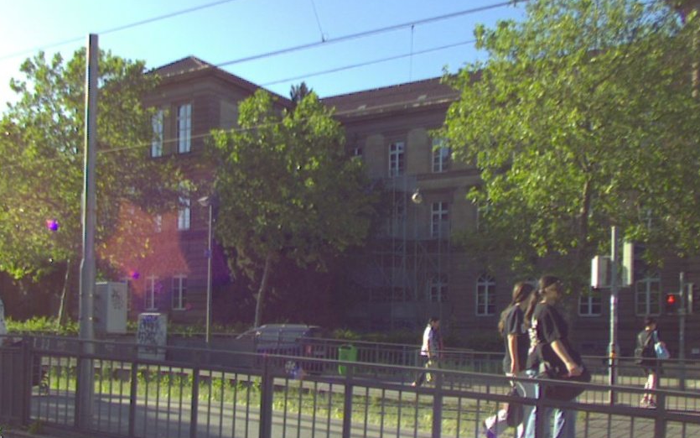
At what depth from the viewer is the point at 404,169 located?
5854cm

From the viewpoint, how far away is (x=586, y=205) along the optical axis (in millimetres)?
28530

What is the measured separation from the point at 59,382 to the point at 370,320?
153 feet

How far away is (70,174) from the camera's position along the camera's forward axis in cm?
4458

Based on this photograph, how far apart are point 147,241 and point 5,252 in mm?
7725

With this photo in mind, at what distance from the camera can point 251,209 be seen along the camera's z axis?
32.3 metres

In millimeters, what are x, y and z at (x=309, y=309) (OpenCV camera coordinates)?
(-2199, 4709, 44958)

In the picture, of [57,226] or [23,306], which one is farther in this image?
[23,306]

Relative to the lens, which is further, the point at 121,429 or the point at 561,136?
the point at 561,136

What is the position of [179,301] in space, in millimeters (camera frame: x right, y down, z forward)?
(-10138, 4718, 48793)

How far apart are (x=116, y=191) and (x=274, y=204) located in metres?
10.6

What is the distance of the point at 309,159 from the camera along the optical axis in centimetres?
3473

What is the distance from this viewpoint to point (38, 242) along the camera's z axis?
38796 mm

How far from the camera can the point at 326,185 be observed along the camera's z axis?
30278 millimetres

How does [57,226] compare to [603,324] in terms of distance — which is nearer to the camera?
[57,226]

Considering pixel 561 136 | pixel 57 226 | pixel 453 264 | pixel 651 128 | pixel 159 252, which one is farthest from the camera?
pixel 453 264

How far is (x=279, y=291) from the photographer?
4566 cm

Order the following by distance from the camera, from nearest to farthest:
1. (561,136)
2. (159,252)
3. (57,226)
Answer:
(561,136) < (57,226) < (159,252)

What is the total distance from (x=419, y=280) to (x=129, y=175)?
2484 cm

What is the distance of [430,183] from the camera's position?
57.4 meters

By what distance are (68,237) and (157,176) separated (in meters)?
6.45

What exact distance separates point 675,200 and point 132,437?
23167 mm

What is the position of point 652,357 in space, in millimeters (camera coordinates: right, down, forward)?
(5716, 2631, 16995)
